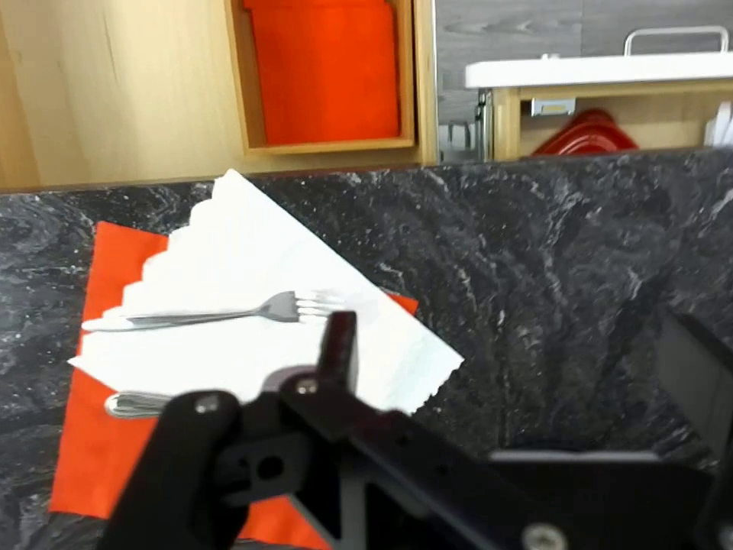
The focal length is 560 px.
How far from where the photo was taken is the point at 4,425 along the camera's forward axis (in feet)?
1.514

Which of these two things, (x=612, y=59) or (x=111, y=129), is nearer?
(x=612, y=59)

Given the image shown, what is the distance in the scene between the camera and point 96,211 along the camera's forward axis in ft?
1.370

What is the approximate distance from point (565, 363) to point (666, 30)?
45.00 inches

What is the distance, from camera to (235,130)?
553 millimetres

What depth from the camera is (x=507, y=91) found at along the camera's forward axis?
48.5 centimetres

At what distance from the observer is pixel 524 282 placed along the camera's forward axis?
1.499ft

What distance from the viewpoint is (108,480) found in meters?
0.480

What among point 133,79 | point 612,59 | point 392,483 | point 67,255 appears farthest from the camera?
point 133,79

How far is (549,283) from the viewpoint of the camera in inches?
18.08

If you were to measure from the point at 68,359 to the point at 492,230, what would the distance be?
34.5 centimetres

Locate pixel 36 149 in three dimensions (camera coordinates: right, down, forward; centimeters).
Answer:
(-30.8, -11.8, 55.0)

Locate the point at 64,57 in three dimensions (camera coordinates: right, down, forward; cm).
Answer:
(-27.2, -19.7, 52.9)

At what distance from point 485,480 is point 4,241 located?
17.36 inches

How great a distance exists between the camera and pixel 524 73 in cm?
45.9

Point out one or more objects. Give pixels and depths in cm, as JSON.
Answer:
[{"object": "fork", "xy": [250, 312], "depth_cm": 44.5}, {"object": "bench", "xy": [563, 297], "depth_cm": 46.4}]

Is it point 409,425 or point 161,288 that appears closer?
point 409,425

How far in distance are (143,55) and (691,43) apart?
1272 millimetres
